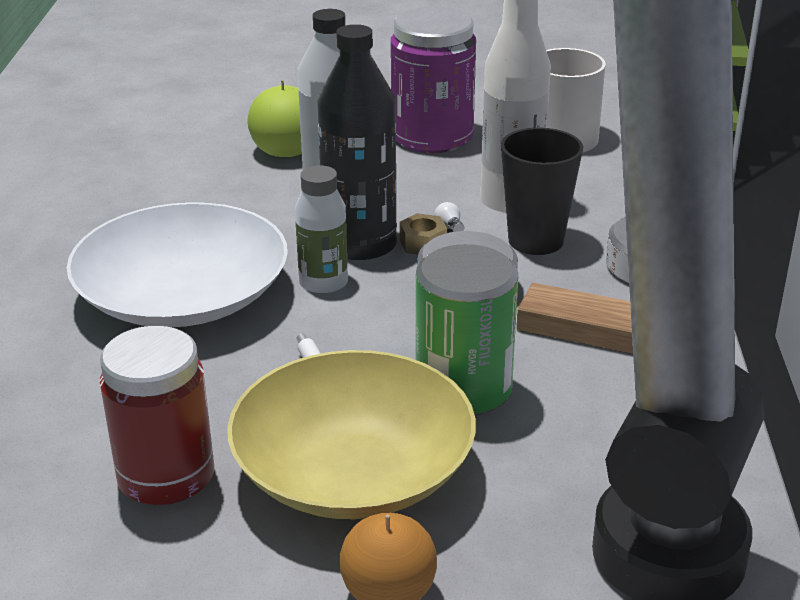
Who's closer to the camera, the nut at (420,231) or the jar at (157,415)?
(a) the nut
(b) the jar
b
Nearer to camera: the spot at (334,128), or the bowl at (351,432)?
(a) the spot at (334,128)
(b) the bowl at (351,432)
b
What's the range from the camera to the spot at (687,413)?
(a) 287 centimeters
(b) 71 centimeters
(c) 143 centimeters
b
How distant is the jar at (157,415) from the bowl at (351,432)?
(a) 16 centimeters
(b) 75 centimeters
(c) 8 centimeters
(d) 35 centimeters
a
For this image, determine the depth of the spot at (561,239).
(a) 229 centimeters
(b) 55 centimeters
(c) 112 centimeters
c
Between the spot at (785,318) and the nut at (420,231), what's the distance?
(a) 112 centimeters
(b) 243 centimeters
a
